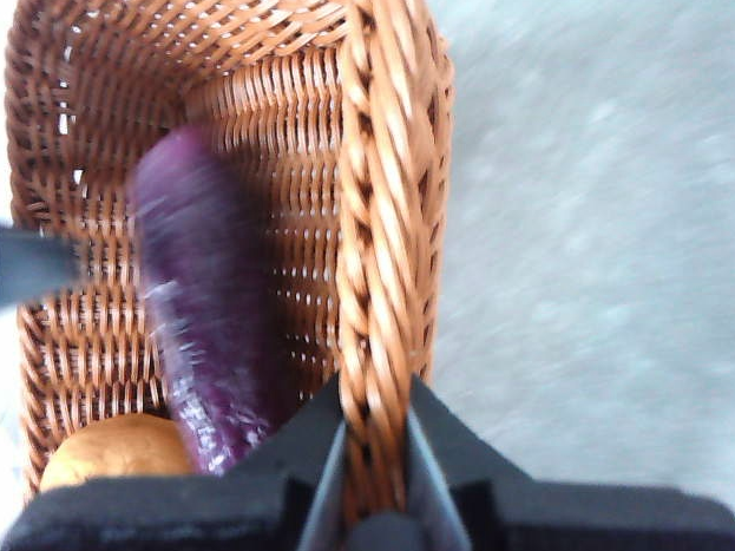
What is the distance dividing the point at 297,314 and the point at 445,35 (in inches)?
8.67

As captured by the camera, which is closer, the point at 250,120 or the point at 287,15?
the point at 287,15

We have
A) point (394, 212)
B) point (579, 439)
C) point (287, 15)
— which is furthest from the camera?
point (579, 439)

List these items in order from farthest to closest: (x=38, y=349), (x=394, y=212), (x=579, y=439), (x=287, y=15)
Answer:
(x=579, y=439), (x=38, y=349), (x=287, y=15), (x=394, y=212)

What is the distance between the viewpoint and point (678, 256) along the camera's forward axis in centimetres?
25.2

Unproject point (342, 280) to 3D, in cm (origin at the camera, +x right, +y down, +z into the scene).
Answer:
(-0.5, 0.1, 9.9)

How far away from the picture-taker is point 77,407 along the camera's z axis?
0.693ft

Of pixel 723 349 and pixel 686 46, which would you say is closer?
pixel 723 349

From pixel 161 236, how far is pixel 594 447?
0.22 m

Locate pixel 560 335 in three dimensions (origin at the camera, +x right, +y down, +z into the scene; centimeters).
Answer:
(9.9, 3.1, 27.0)

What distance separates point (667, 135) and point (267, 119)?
196mm

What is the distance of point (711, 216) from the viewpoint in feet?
0.81

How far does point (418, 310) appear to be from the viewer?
0.347 feet

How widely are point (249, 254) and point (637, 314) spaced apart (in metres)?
0.19

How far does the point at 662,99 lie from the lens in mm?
266

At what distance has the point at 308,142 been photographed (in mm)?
195

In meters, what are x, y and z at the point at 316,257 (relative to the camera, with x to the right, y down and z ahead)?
(-0.018, -0.006, 0.190)

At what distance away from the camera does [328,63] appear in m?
0.19

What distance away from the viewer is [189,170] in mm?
196

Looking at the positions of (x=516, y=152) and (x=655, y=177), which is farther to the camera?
(x=516, y=152)

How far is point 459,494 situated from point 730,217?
24.1cm

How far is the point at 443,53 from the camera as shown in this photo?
0.13m
